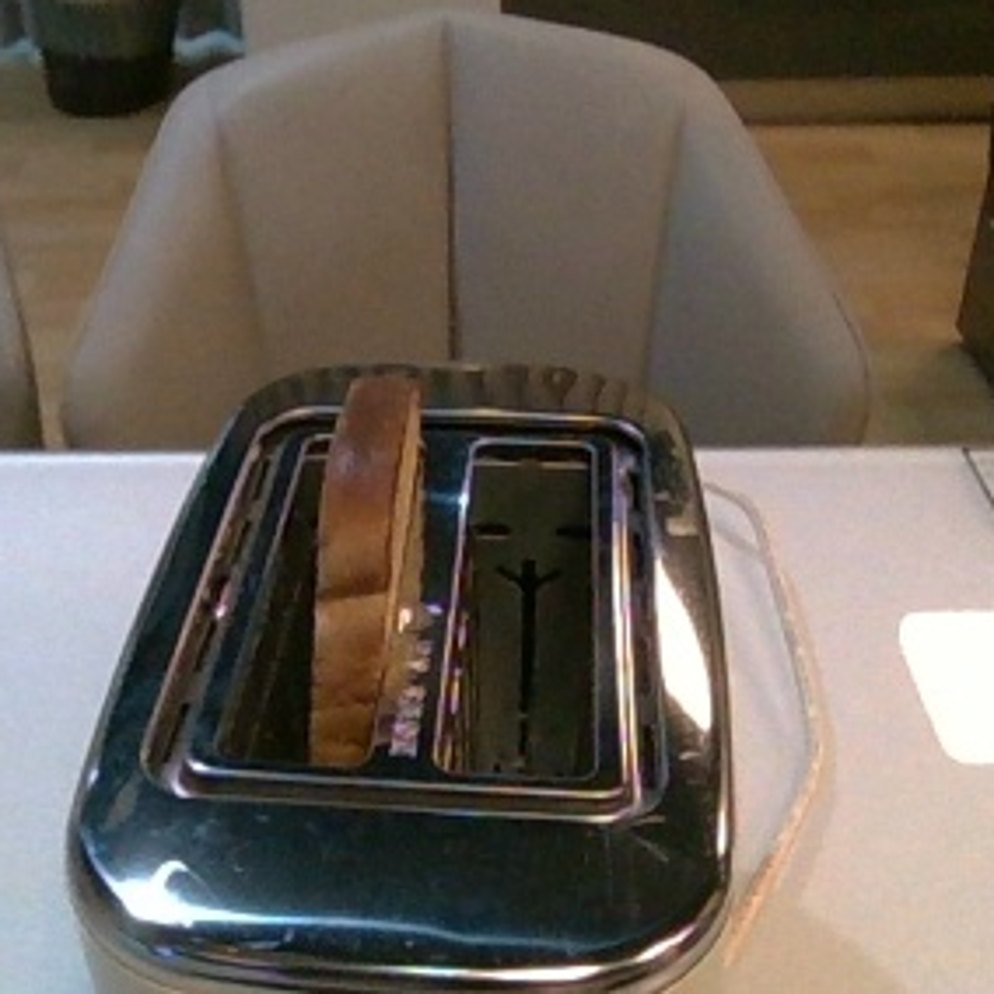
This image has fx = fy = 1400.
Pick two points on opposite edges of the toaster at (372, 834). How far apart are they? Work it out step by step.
True size ≈ 14.4 cm
Edge pixels: (71, 834), (729, 834)
Apparent size = 729 - 71 = 658 px
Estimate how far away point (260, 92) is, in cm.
88.8
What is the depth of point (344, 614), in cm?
34.4
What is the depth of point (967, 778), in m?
0.573
